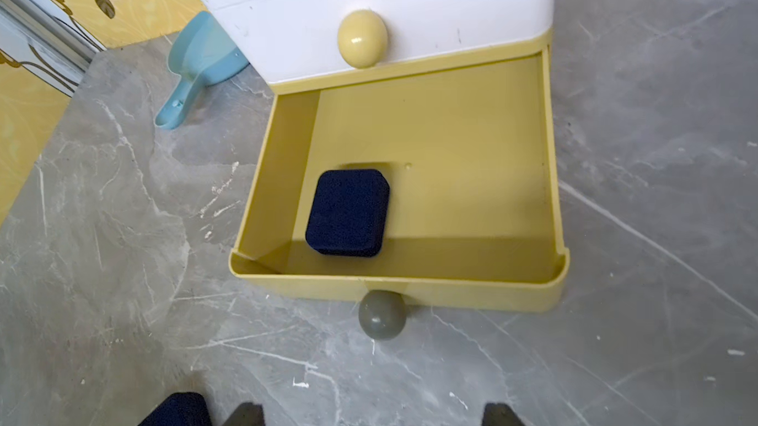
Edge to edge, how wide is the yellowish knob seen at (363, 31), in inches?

1.1 inches.

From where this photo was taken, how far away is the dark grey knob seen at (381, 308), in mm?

214 millimetres.

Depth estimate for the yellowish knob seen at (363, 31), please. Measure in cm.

19.8 centimetres.

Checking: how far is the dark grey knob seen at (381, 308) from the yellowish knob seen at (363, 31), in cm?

14.3 centimetres.

